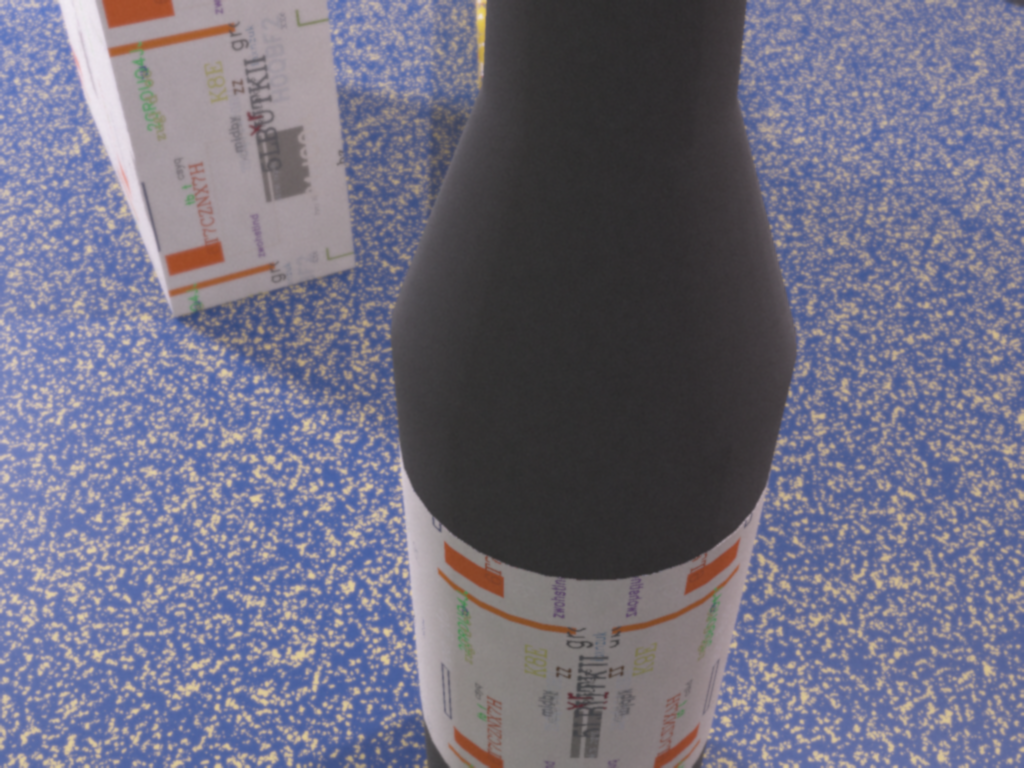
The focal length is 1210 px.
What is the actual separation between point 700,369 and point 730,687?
0.524ft

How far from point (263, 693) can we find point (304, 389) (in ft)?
0.34

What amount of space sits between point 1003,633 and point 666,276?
203 millimetres

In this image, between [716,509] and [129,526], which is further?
[129,526]

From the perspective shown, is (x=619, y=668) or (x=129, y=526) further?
(x=129, y=526)

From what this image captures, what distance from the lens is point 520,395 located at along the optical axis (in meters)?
0.15

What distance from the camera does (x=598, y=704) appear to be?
0.646ft

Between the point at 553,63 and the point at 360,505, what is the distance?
215 mm

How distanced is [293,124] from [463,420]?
8.82 inches

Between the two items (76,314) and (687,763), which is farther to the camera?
(76,314)

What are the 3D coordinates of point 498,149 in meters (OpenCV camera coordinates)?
(-0.002, -0.029, 0.147)

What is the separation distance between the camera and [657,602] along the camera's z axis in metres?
0.18

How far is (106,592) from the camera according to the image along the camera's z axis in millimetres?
311

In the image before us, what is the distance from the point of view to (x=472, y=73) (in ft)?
1.64

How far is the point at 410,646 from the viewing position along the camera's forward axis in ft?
0.98

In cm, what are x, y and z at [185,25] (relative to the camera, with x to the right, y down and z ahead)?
(-8.9, -9.7, 32.7)

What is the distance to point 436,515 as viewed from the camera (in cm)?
18.1

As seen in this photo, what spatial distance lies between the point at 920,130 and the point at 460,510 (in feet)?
1.18

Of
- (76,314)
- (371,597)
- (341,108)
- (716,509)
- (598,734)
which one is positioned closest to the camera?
(716,509)

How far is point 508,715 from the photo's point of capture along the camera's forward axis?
0.669 feet

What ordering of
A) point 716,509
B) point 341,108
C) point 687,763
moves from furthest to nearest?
point 341,108 → point 687,763 → point 716,509

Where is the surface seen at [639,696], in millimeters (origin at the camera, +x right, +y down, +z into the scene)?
(21, 51, 198)

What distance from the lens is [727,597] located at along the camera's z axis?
0.19 metres
